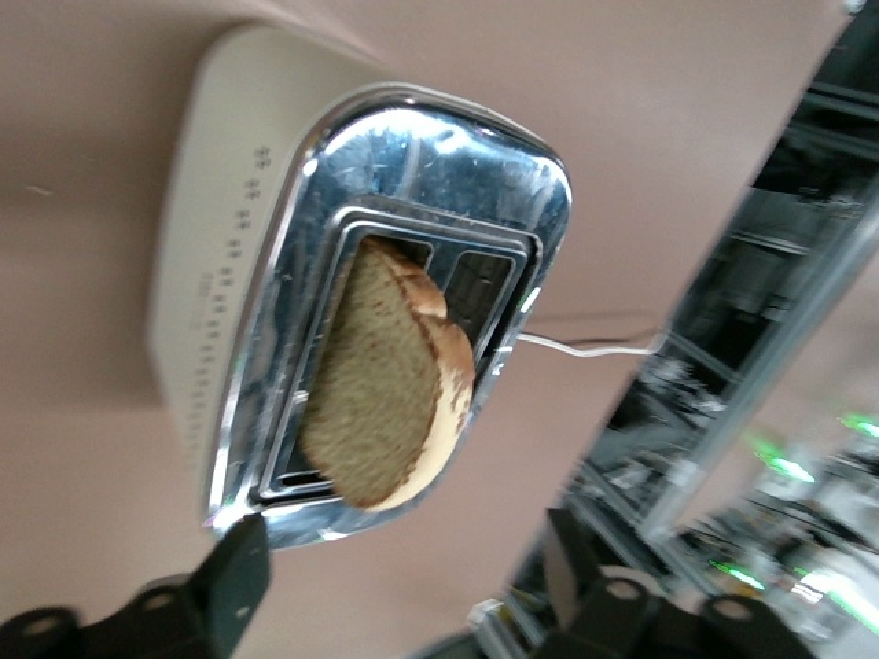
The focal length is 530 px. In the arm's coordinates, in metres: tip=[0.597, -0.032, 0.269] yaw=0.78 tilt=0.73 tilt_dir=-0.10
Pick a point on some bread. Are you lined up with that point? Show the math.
Bread: pixel (387, 378)
Going straight down, the gripper lands at: (309, 363)
Error right in the picture ≈ 0.023 m
Error up in the picture ≈ 0.003 m
Picture right, in the arm's axes = (cos(yaw), sin(yaw)) = (cos(0.78), sin(0.78)) = (0.711, 0.703)
Picture up, in the arm's axes = (-sin(yaw), cos(yaw)) = (-0.703, 0.711)
Move = error right * picture right + error up * picture up = 0.023 * (0.711, 0.703) + 0.003 * (-0.703, 0.711) = (0.014, 0.018) m
New position = tip + move = (0.597, -0.032) + (0.014, 0.018) = (0.611, -0.014) m
Length of the move = sqrt(0.014^2 + 0.018^2) = 0.023 m
Lined up (within 0.02 m)? 0.023 >= 0.02, so no
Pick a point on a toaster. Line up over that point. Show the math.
Toaster: pixel (247, 275)
Going straight down, the gripper lands at: (309, 363)
Error right in the picture ≈ -0.014 m
Error up in the picture ≈ 0.042 m
Picture right, in the arm's axes = (cos(yaw), sin(yaw)) = (cos(0.78), sin(0.78)) = (0.711, 0.703)
Picture up, in the arm's axes = (-sin(yaw), cos(yaw)) = (-0.703, 0.711)
Move = error right * picture right + error up * picture up = -0.014 * (0.711, 0.703) + 0.042 * (-0.703, 0.711) = (-0.039, 0.020) m
New position = tip + move = (0.597, -0.032) + (-0.039, 0.020) = (0.558, -0.012) m
Length of the move = sqrt((-0.039)^2 + 0.020^2) = 0.044 m
Already lined up (within 0.02 m)? 0.044 >= 0.02, so no
